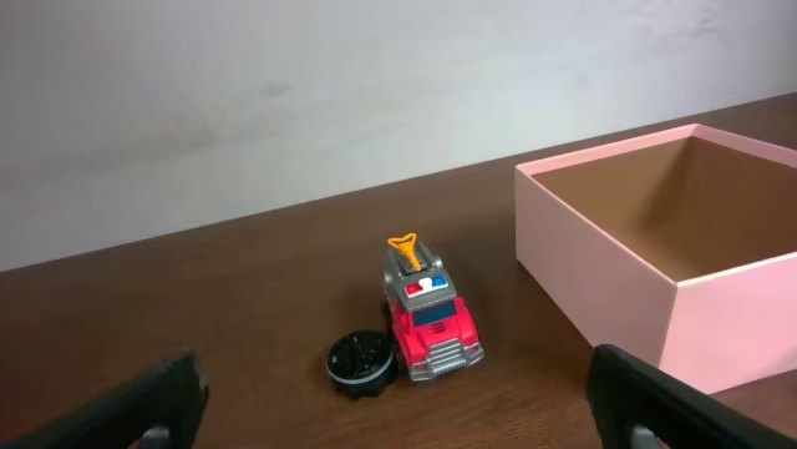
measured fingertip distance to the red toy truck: 19.8 cm
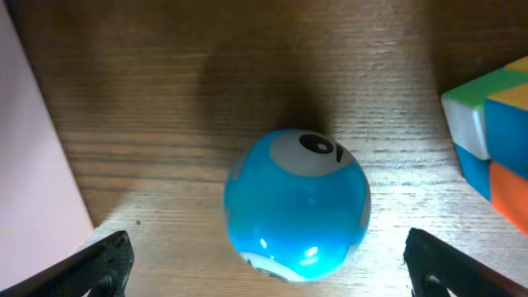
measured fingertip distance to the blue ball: 2.4 cm
